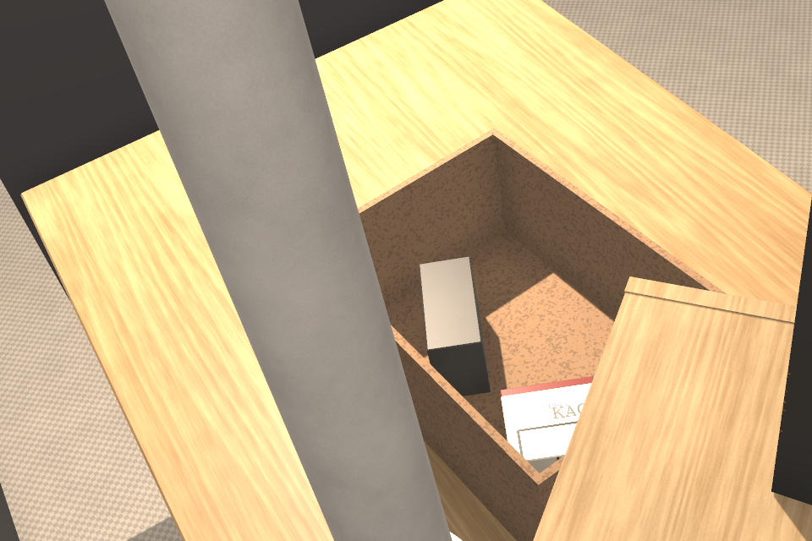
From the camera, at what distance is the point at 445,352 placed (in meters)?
0.846

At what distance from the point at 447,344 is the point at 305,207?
47.0cm

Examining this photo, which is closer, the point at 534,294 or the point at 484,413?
the point at 484,413

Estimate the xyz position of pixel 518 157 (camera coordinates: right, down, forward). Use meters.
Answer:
(0.094, -0.095, 0.912)

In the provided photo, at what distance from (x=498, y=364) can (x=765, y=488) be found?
0.512m

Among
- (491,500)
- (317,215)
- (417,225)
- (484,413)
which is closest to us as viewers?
(317,215)

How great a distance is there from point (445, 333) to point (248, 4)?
543 mm

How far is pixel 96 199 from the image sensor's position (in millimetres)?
1151

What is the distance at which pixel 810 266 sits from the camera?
1.010 feet

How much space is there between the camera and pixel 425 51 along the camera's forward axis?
124.0 cm

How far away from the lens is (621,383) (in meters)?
0.438

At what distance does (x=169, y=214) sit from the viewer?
1.114 m

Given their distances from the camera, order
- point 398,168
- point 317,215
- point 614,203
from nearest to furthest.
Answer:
point 317,215 < point 614,203 < point 398,168

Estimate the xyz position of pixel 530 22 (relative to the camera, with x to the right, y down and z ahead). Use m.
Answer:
(0.143, -0.285, 1.247)

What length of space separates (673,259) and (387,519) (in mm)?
368

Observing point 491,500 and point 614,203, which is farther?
point 614,203

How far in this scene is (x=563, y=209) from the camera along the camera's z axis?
2.923 ft

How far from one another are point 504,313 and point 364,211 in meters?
0.156

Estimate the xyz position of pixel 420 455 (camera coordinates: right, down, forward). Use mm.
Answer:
(7, 88, 515)

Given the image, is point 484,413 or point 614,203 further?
point 614,203

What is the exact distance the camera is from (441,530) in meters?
0.558

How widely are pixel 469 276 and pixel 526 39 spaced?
17.17 inches

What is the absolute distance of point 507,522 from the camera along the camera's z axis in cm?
78.6
